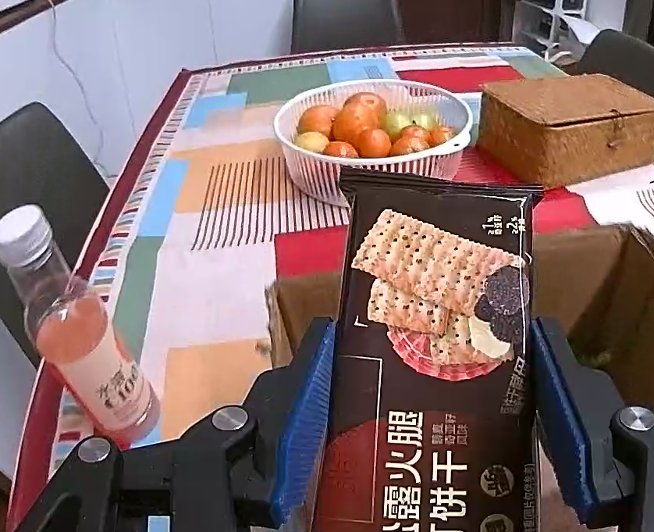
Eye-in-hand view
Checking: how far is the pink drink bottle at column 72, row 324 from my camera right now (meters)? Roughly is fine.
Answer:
Approx. 0.29 meters
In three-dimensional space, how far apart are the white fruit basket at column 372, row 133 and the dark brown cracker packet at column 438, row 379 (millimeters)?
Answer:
Approx. 463 millimeters
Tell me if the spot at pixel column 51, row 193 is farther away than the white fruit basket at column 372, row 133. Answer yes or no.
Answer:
Yes
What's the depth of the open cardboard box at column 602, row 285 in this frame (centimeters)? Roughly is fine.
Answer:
Approx. 29 centimeters
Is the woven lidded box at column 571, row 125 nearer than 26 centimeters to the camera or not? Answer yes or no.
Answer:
No
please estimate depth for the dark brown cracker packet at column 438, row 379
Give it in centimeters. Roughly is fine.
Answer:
Approx. 11 centimeters
